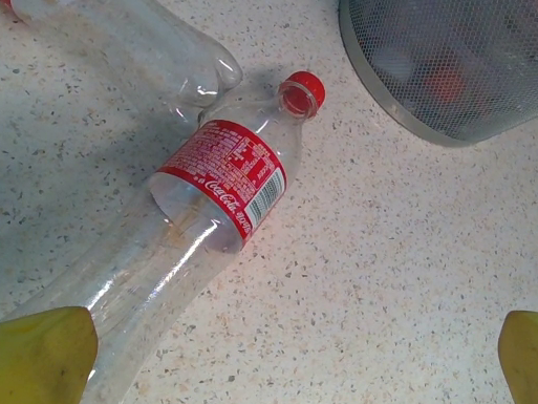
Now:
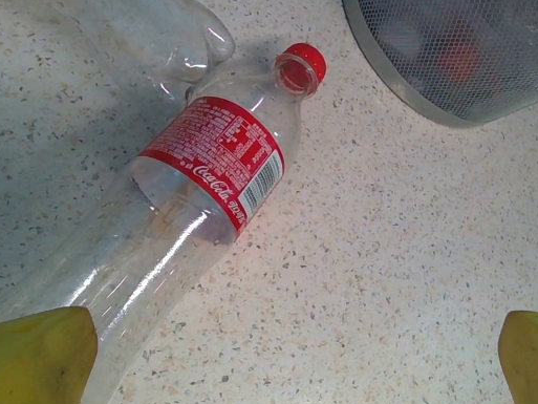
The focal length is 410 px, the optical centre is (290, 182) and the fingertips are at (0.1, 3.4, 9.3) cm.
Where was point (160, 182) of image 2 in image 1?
[176, 194]
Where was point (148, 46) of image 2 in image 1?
[165, 75]
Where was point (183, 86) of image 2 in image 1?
[195, 110]
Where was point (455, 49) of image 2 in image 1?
[442, 73]
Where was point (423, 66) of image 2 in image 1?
[413, 89]
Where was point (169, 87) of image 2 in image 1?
[183, 111]
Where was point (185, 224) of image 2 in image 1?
[197, 232]
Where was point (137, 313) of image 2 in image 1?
[151, 314]
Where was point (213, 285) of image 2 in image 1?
[221, 292]
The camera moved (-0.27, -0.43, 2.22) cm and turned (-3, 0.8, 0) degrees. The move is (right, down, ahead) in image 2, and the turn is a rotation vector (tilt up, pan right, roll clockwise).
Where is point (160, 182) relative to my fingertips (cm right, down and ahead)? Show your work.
Match in image 1: (176, 194)
Lens distortion: small, but the point shifts too little to triangulate reliably
Depth by eye ≈ 17.1 cm
Right of the camera = (x − centre x) × depth ÷ focal length = (160 − 290) × 17.1 ÷ 410 = -5.4 cm
Down from the camera = (y − centre y) × depth ÷ focal length = (182 − 182) × 17.1 ÷ 410 = 0.0 cm
From the fingertips = (right, down, depth) − fingertips = (-5.4, 0.0, 17.1) − (0.1, 3.4, 9.3) = (-5.5, -3.4, 7.8) cm
Between the fingers? no
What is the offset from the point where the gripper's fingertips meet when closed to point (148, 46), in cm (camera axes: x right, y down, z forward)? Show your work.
Match in image 1: (165, 75)
Lens distortion: small
Corrected for the turn = (165, 75) rotated by (3, -0.8, 0) degrees = (157, 51)
Parallax in x = 157 − 148 = 9 px, too small to triangulate
Depth by eye ≈ 20.2 cm
Right of the camera = (x − centre x) × depth ÷ focal length = (148 − 290) × 20.2 ÷ 410 = -7.0 cm
Down from the camera = (y − centre y) × depth ÷ focal length = (46 − 182) × 20.2 ÷ 410 = -6.7 cm
From the fingertips = (right, down, depth) − fingertips = (-7.0, -6.7, 20.2) − (0.1, 3.4, 9.3) = (-7.1, -10.1, 10.9) cm
Between the fingers? no
